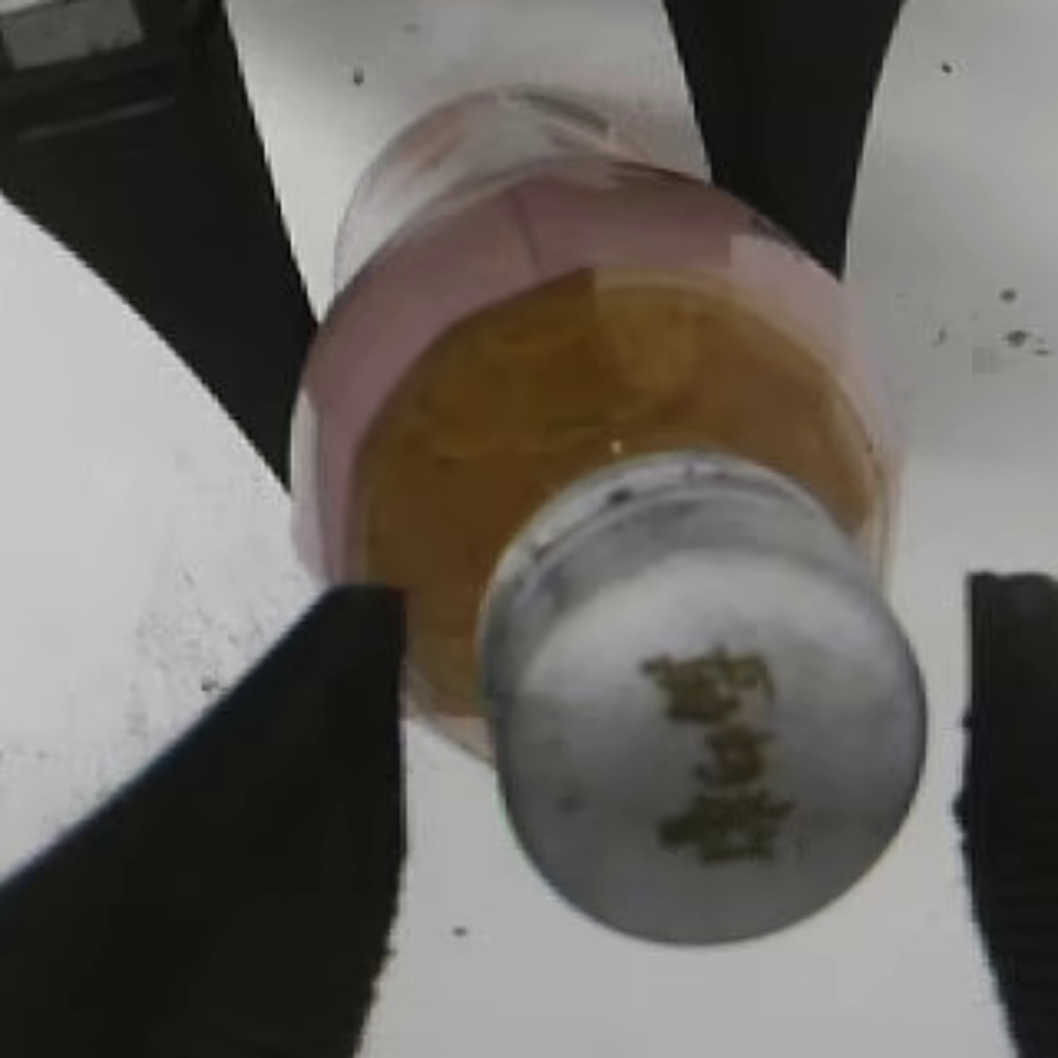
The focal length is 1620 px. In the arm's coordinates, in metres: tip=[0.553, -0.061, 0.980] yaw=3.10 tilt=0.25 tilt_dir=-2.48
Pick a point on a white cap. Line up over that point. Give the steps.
White cap: pixel (705, 702)
Where the gripper would land: (697, 704)
Gap right in the image ≈ -0.002 m
Gap up in the image ≈ 0.006 m
Image right, in the arm's axes = (cos(yaw), sin(yaw)) = (cos(3.10), sin(3.10)) = (-0.999, 0.042)
Image up, in the arm's axes = (-sin(yaw), cos(yaw)) = (-0.042, -0.999)
Move = gap right × image right + gap up × image up = -0.002 × (-0.999, 0.042) + 0.006 × (-0.042, -0.999) = (0.002, -0.006) m
Goal = tip + move = (0.553, -0.061) + (0.002, -0.006) = (0.555, -0.067) m
Length of the move = √(0.002² + (-0.006)²) = 0.006 m
Lined up before the move (within 0.02 m)? 0.006 < 0.02, so yes
